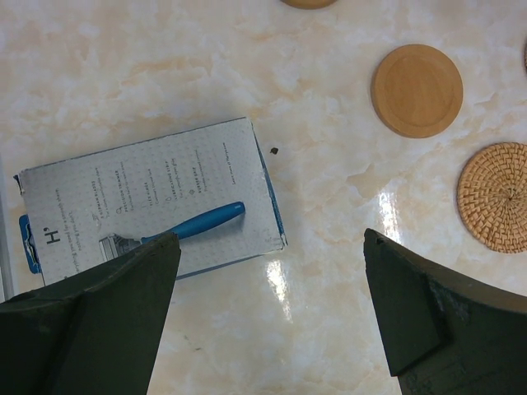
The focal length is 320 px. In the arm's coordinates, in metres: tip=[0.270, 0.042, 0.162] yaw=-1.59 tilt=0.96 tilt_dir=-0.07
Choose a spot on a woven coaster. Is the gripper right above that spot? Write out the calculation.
Woven coaster: pixel (492, 180)
Where the gripper would land: (261, 233)
Gap right in the picture ≈ 0.225 m
Gap up in the picture ≈ 0.049 m
Picture right, in the arm's axes = (cos(yaw), sin(yaw)) = (cos(-1.59), sin(-1.59)) = (-0.019, -1.000)
Picture up, in the arm's axes = (-sin(yaw), cos(yaw)) = (1.000, -0.019)
Move = gap right × picture right + gap up × picture up = 0.225 × (-0.019, -1.000) + 0.049 × (1.000, -0.019) = (0.045, -0.226) m
Target = tip + move = (0.270, 0.042) + (0.045, -0.226) = (0.315, -0.184) m
Distance to move = √(0.045² + (-0.226)²) = 0.230 m
Lined up (within 0.02 m)? 0.230 ≥ 0.02, so no
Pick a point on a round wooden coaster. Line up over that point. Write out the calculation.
Round wooden coaster: pixel (416, 84)
Where the gripper would land: (261, 233)
Gap right in the picture ≈ 0.148 m
Gap up in the picture ≈ 0.141 m
Picture right, in the arm's axes = (cos(yaw), sin(yaw)) = (cos(-1.59), sin(-1.59)) = (-0.019, -1.000)
Picture up, in the arm's axes = (-sin(yaw), cos(yaw)) = (1.000, -0.019)
Move = gap right × picture right + gap up × picture up = 0.148 × (-0.019, -1.000) + 0.141 × (1.000, -0.019) = (0.138, -0.151) m
Target = tip + move = (0.270, 0.042) + (0.138, -0.151) = (0.408, -0.109) m
Distance to move = √(0.138² + (-0.151)²) = 0.205 m
Lined up before the move (within 0.02 m)? 0.205 ≥ 0.02, so no
